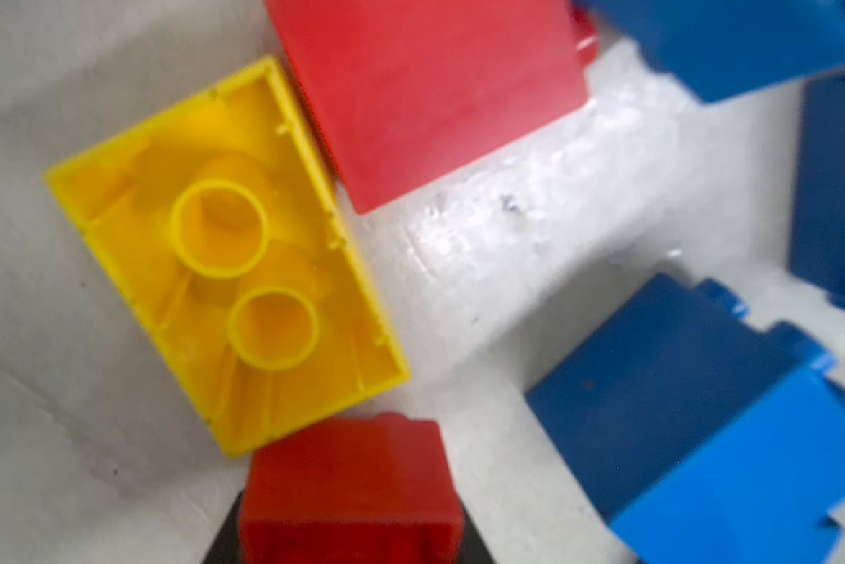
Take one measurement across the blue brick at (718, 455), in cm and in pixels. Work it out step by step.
Real span ~ 4.3 cm
Edges: (625, 541), (828, 354)
Span in pixels = sqrt((828 - 625)**2 + (541 - 354)**2) = 276 px
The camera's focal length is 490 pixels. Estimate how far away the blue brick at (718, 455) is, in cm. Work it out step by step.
Distance from the camera = focal length * real span / span in pixels = 490 * 4.3 / 276 = 7.6 cm
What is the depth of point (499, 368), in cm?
10.6
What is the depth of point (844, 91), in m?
0.086
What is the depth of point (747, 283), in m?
0.105
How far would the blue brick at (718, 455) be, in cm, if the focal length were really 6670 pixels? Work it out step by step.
Distance from the camera = focal length * real span / span in pixels = 6670 * 4.3 / 276 = 103.9 cm
